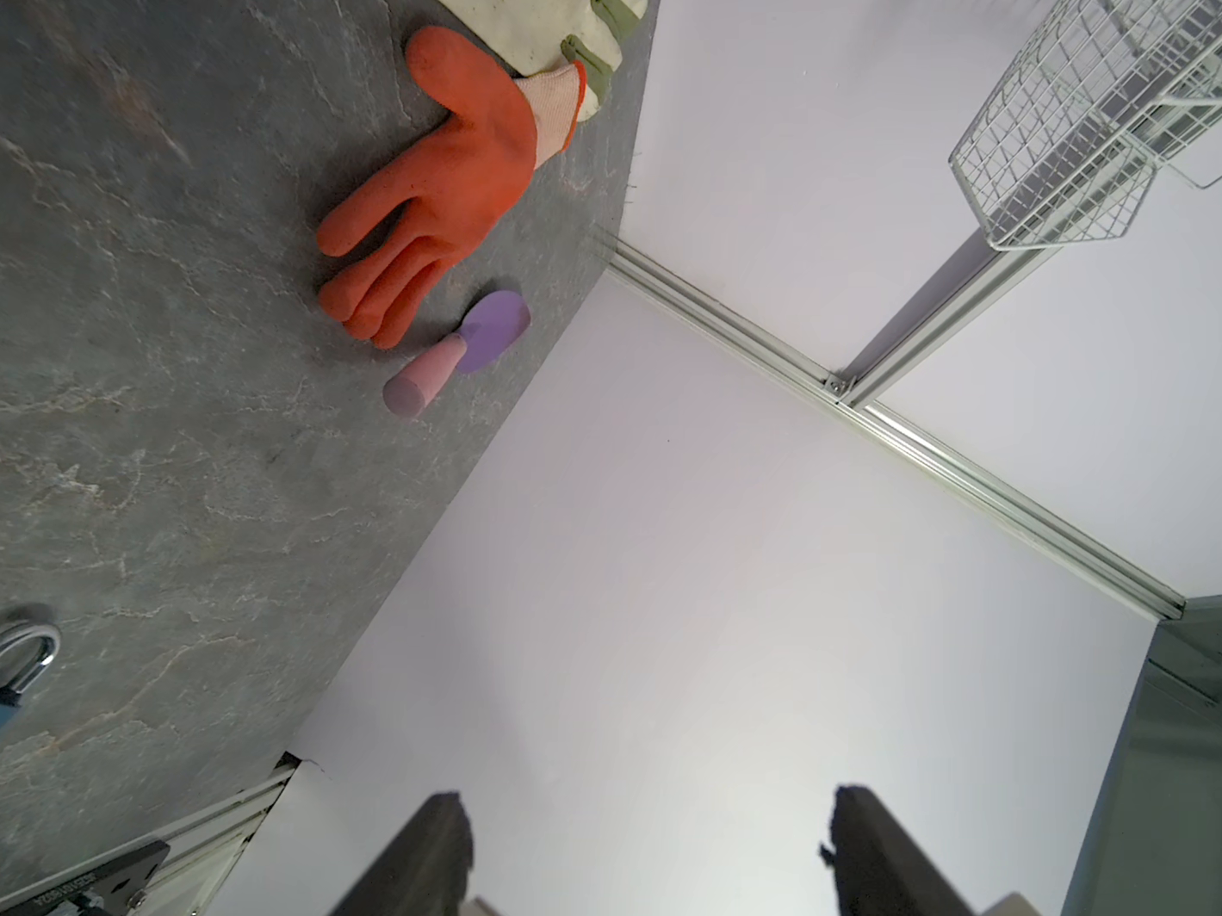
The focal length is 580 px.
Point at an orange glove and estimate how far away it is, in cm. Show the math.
Location: (458, 176)
Opposite edges: (370, 338), (500, 68)
Size in pixels = √((500 - 370)² + (338 - 68)²) = 300 px
Real size ≈ 15.0 cm
Depth = focal length · real size / size in pixels = 580 · 15.0 / 300 = 29.0 cm
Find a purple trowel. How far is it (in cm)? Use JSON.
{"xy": [499, 319], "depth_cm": 49.2}
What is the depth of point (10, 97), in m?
0.145
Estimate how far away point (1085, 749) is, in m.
0.806
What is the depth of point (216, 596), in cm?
33.5
